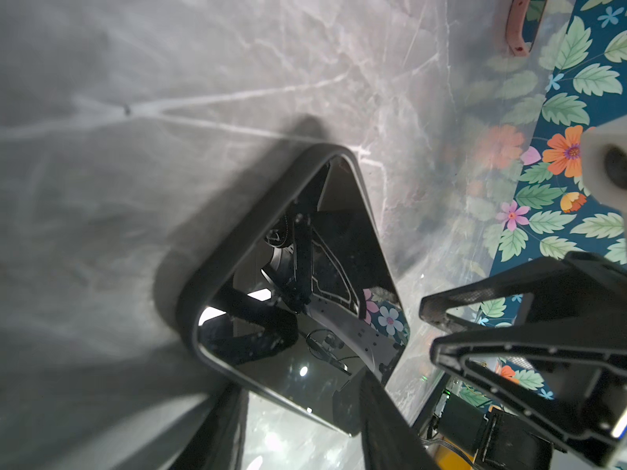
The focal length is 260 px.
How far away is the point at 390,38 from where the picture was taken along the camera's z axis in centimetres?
10.7

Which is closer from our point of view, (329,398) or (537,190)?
(329,398)

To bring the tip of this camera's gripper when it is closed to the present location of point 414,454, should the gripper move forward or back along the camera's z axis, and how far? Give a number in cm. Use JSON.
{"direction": "back", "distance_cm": 3.4}

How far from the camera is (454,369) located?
0.478 ft

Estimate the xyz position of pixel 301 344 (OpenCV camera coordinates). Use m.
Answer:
(-0.005, 0.039, 0.099)

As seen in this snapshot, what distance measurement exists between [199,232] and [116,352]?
3.2 centimetres

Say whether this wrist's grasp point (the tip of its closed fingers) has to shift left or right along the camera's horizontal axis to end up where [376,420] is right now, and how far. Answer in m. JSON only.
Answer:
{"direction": "right", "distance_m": 0.021}

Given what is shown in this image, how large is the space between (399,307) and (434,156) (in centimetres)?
10.2

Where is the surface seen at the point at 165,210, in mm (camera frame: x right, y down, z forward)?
(-34, -5, 59)

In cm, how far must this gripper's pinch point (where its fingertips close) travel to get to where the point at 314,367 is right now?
1.0

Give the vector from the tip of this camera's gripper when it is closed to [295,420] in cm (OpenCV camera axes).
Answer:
(-0.5, 3.5, 3.6)

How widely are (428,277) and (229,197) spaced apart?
0.219 m

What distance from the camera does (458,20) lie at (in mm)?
150

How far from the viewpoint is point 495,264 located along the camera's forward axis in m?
0.638

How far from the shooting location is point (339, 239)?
99mm

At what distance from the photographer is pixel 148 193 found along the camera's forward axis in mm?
56

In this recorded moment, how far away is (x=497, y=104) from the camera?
26.0 cm

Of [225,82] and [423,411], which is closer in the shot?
[225,82]

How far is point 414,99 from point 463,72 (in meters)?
0.070

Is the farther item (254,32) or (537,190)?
(537,190)

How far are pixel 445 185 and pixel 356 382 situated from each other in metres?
0.158

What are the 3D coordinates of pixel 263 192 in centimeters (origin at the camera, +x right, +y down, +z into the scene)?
(-1.5, -1.2, 7.9)

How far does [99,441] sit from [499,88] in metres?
0.343

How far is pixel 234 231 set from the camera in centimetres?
7.5

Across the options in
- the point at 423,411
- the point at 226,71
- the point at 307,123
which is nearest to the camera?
the point at 226,71

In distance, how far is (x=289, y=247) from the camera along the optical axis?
0.293 feet

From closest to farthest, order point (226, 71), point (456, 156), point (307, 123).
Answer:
point (226, 71) < point (307, 123) < point (456, 156)
